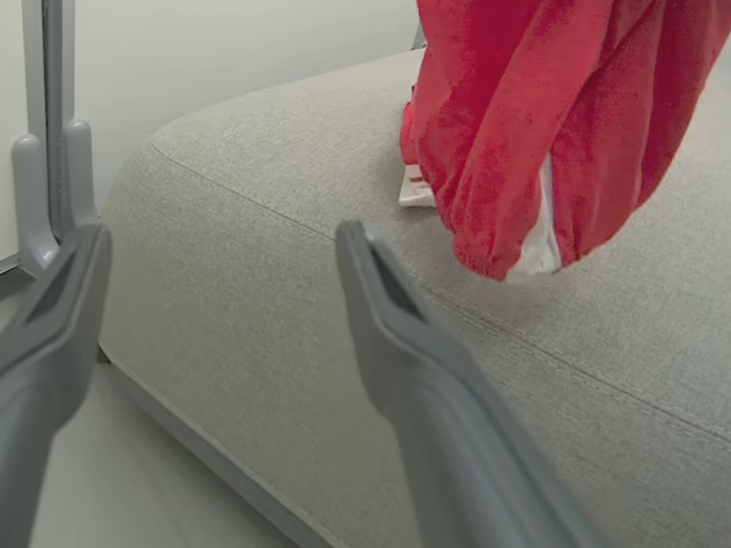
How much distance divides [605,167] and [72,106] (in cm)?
64.1

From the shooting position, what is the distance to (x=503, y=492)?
0.062 meters

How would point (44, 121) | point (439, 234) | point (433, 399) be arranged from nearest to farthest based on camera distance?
point (433, 399) < point (439, 234) < point (44, 121)

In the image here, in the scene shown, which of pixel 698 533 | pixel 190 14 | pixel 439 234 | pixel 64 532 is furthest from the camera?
pixel 190 14

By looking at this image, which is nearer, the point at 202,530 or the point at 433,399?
the point at 433,399

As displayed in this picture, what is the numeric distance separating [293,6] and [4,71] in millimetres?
564

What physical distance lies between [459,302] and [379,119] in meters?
0.221

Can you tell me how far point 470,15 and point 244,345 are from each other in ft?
0.895

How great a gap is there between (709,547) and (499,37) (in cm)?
27.1

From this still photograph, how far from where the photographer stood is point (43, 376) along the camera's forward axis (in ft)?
0.241

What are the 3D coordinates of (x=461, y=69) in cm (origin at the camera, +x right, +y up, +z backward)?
(5.2, 11.2, -33.1)

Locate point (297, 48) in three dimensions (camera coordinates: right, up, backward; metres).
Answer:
(-0.121, 0.421, -1.079)

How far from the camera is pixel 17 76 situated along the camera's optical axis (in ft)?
1.973

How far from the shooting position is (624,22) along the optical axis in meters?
0.274

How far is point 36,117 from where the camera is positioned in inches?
25.70

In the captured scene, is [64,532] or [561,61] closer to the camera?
[561,61]

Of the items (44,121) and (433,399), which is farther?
(44,121)

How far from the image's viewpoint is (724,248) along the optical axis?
455 millimetres

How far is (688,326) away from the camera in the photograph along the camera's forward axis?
1.243ft

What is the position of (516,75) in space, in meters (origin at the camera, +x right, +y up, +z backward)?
(0.071, 0.094, -0.292)

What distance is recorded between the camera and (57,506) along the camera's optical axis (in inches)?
22.06

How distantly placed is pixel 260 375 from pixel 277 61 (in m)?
0.760

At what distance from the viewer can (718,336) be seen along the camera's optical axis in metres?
0.379
